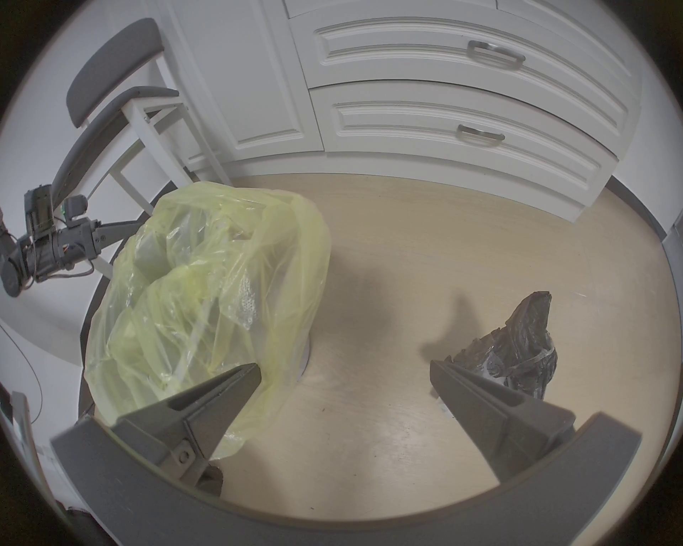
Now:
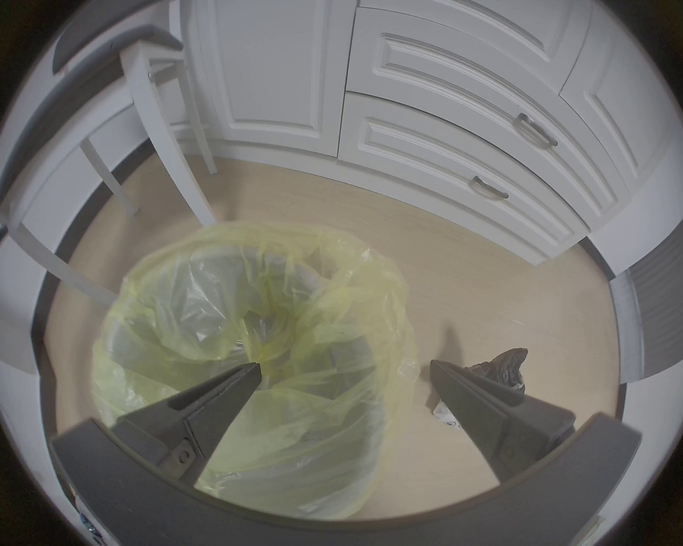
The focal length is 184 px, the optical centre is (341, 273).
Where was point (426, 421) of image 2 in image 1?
[430, 414]
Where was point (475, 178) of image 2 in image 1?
[460, 127]
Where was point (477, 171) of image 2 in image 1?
[459, 119]
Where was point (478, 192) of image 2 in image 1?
[470, 142]
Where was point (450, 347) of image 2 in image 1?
[463, 318]
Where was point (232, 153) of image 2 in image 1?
[244, 171]
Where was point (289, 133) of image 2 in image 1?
[280, 141]
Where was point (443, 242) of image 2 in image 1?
[448, 207]
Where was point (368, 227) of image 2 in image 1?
[361, 205]
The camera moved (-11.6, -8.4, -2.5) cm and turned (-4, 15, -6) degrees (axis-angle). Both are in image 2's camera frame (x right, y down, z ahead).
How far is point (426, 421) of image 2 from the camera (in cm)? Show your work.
Match in image 1: (430, 414)
Lens distortion: too large to triangulate
Depth ≈ 28.0 cm
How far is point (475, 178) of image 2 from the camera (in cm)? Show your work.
Match in image 1: (460, 127)
Lens distortion: too large to triangulate
Depth ≈ 35.5 cm
